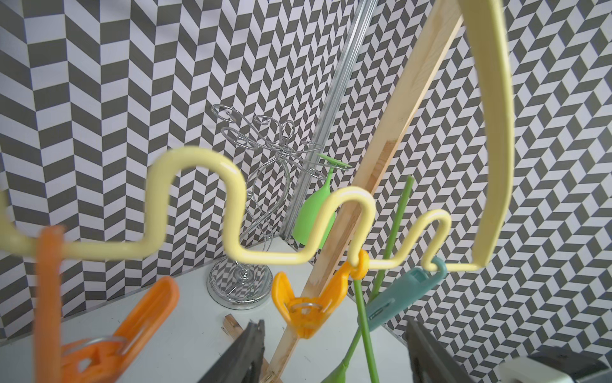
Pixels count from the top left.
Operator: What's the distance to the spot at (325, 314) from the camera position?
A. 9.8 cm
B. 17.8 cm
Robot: A.
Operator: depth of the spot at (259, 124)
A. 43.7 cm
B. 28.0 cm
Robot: A.
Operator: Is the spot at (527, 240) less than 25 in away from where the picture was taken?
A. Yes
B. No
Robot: A.
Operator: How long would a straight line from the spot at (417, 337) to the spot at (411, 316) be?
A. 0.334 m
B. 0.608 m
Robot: B.
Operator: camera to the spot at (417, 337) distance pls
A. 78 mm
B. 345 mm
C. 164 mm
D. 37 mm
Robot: A.
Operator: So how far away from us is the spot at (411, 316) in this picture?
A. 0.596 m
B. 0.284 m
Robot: A.
